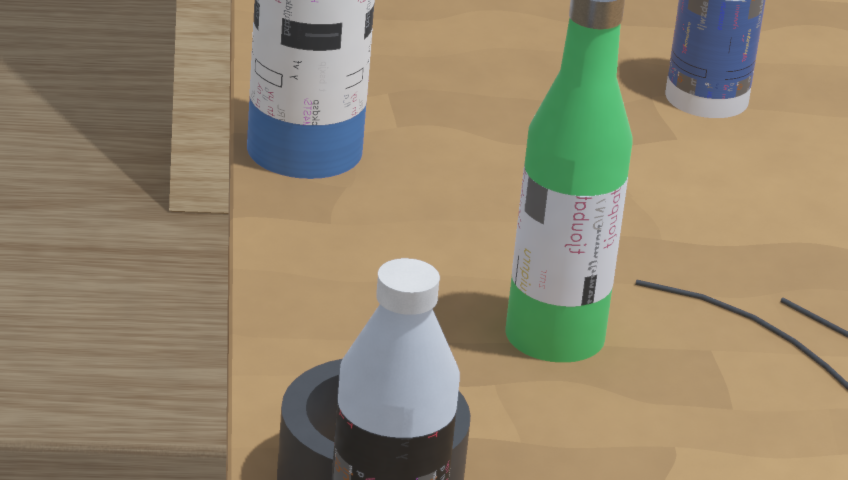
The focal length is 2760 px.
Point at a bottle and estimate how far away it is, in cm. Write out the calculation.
Pixel: (572, 196)
Edges: (523, 173), (626, 185)
Span in pixels = sqrt((626 - 523)**2 + (185 - 173)**2) = 104 px
True span ~ 5.9 cm
Depth = focal length * true span / span in pixels = 2760 * 5.9 / 104 = 156.6 cm
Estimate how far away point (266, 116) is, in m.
1.764
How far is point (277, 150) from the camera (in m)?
1.771
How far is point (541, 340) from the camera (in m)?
1.617
